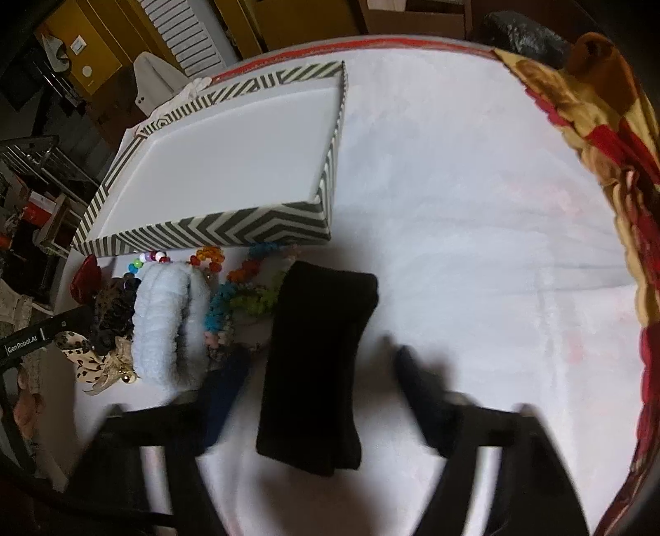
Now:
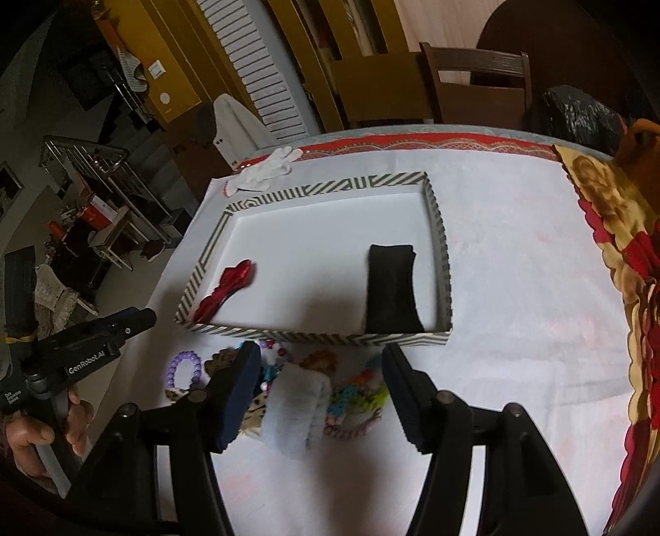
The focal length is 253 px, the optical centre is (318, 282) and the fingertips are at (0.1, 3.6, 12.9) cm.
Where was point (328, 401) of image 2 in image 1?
[203, 309]
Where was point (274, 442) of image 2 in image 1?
[143, 373]
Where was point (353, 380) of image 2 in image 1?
[230, 275]
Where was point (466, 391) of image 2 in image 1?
[407, 272]
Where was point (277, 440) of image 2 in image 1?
[143, 368]
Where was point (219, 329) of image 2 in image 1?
[110, 246]
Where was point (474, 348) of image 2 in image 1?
[410, 214]
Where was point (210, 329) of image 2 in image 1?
[105, 249]
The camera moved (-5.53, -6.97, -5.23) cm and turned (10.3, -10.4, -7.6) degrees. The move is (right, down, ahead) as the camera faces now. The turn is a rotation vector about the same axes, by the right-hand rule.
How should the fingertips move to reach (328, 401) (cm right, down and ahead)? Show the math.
Match in image 1: (203, 309)
Lens distortion: too large to triangulate
Depth by eye ≈ 20.0 cm
Right of the camera ≈ 0.8 cm
Down from the camera ≈ 10.3 cm
Offset = (right, down, depth) - fingertips = (0.8, 10.3, 20.0) - (0.1, 3.6, 12.9) = (0.7, 6.7, 7.1) cm
Between the fingers? no
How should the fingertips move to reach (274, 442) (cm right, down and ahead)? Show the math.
Match in image 1: (143, 373)
Lens distortion: too large to triangulate
Depth by eye ≈ 17.9 cm
Right of the camera ≈ -3.7 cm
Down from the camera ≈ 13.5 cm
Offset = (right, down, depth) - fingertips = (-3.7, 13.5, 17.9) - (0.1, 3.6, 12.9) = (-3.8, 9.9, 5.0) cm
Between the fingers? no
